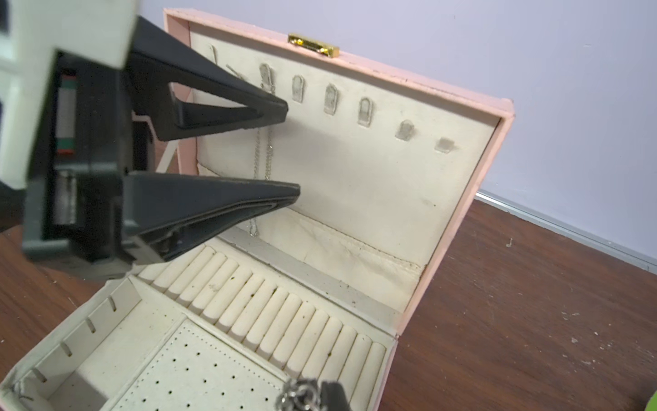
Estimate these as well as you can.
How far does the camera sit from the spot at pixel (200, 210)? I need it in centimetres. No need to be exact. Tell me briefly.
Its depth is about 12 cm.
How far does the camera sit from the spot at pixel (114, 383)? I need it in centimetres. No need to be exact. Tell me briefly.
Its depth is about 23 cm.
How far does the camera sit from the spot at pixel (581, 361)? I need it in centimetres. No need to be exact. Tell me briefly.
Its depth is about 36 cm.
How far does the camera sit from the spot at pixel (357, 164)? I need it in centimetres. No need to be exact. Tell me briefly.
Its depth is about 22 cm.
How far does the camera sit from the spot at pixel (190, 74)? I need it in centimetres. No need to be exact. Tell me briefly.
Its depth is about 14 cm.
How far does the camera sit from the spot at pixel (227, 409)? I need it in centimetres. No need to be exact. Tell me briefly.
Its depth is about 21 cm.
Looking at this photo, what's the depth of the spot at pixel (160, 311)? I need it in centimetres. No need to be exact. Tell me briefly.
The depth is 27 cm.
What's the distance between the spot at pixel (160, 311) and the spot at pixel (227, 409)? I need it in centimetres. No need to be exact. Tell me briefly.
I'd say 11 cm.
